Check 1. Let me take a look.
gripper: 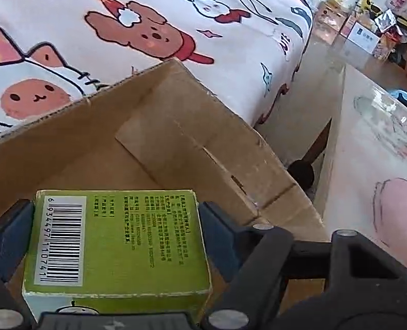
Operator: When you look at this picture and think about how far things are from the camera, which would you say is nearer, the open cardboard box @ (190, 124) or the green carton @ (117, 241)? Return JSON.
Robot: {"estimate": "green carton"}
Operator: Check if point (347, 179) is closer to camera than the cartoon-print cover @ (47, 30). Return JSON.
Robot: {"estimate": true}
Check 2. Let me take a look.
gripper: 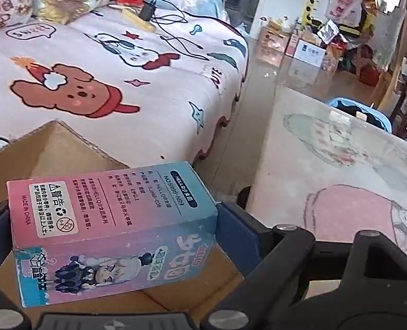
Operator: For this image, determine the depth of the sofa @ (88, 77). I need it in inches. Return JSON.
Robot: {"estimate_in": 32.3}
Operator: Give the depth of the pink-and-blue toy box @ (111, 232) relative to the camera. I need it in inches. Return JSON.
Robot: {"estimate_in": 4.6}
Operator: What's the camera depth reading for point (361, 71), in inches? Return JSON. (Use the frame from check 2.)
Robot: {"estimate_in": 145.0}
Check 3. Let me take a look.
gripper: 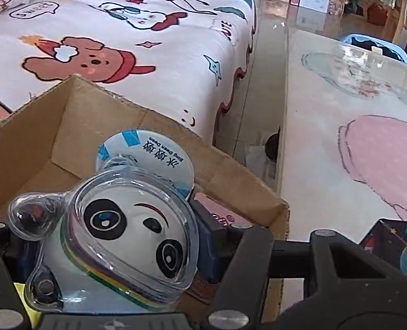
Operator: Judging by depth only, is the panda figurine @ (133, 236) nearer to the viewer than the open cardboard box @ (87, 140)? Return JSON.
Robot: {"estimate": true}
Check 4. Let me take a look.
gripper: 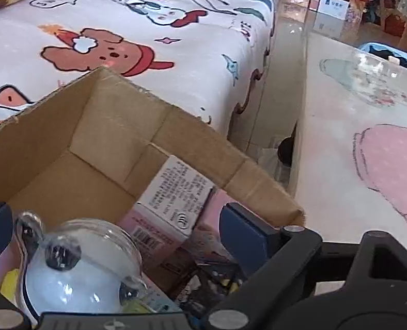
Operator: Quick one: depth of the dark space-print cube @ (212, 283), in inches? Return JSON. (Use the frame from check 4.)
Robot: {"estimate_in": 9.5}
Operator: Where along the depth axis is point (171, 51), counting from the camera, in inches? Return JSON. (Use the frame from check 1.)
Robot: {"estimate_in": 26.9}
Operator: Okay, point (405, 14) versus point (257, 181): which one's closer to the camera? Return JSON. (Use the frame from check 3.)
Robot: {"estimate": "point (257, 181)"}
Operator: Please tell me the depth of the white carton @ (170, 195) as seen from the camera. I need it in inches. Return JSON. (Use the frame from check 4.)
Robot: {"estimate_in": 9.9}
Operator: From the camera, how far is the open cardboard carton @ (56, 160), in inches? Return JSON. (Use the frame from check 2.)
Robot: {"estimate_in": 11.3}
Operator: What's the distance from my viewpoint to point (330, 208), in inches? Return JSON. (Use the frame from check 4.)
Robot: {"estimate_in": 13.9}
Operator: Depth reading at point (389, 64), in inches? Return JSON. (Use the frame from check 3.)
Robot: {"estimate_in": 31.7}
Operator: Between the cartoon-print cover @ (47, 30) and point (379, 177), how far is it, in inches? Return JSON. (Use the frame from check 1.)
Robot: {"estimate_in": 21.2}
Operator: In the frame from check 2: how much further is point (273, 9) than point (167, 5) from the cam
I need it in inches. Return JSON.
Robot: {"estimate_in": 81.2}
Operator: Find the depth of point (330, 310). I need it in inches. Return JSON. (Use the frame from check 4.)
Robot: {"estimate_in": 2.6}
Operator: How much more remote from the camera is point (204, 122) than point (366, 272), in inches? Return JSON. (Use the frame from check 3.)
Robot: {"estimate_in": 21.2}
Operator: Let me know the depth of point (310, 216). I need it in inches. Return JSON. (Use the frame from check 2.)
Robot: {"estimate_in": 18.6}
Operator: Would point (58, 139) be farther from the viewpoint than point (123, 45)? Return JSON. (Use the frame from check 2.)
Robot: {"estimate": false}
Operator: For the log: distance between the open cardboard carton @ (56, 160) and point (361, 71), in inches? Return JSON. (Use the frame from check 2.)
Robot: {"estimate_in": 155.2}
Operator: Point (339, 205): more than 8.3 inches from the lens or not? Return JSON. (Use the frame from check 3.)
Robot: {"estimate": true}
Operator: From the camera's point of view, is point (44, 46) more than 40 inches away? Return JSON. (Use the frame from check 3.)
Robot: {"estimate": false}
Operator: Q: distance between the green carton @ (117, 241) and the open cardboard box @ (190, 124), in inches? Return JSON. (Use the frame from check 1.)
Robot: {"estimate_in": 7.0}
